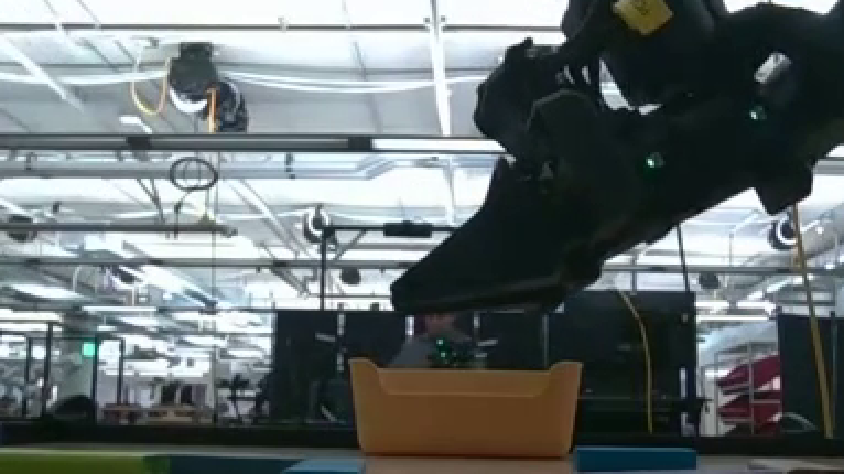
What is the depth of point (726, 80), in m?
0.362
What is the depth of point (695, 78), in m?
0.376
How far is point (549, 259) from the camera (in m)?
0.312
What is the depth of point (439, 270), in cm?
33.5
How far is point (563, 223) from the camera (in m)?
0.316
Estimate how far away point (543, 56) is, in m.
0.332
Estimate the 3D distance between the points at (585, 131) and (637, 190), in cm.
3.0
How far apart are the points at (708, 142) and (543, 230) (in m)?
0.100
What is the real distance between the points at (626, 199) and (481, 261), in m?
0.085
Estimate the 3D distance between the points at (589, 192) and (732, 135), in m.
0.122
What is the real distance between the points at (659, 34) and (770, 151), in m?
0.079
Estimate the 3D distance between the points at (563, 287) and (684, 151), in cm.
10.4
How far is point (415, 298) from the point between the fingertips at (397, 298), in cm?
1.8
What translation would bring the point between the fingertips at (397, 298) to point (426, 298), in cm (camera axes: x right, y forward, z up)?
1.5, -1.6, -0.1
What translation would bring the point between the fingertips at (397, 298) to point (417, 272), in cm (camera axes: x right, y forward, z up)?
1.0, -1.5, 1.2
